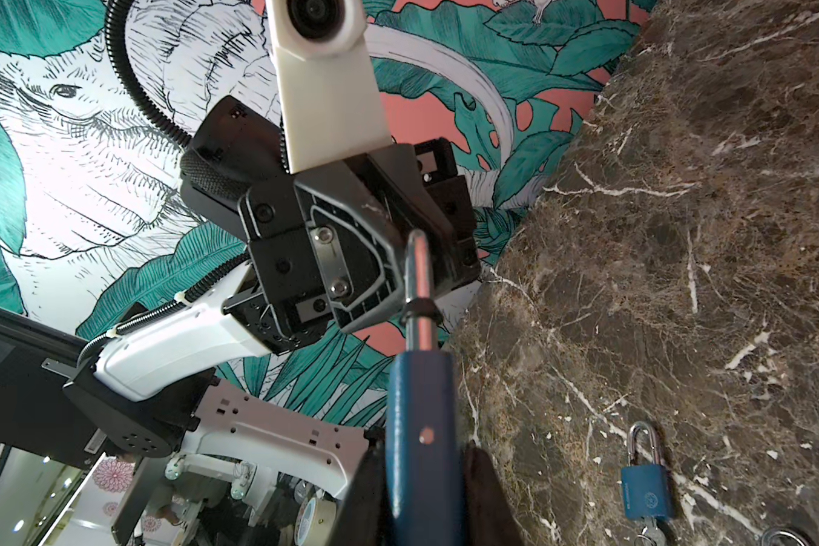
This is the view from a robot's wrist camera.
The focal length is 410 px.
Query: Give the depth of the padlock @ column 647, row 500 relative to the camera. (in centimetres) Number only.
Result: 31.8
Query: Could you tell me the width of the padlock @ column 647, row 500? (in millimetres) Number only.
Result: 34
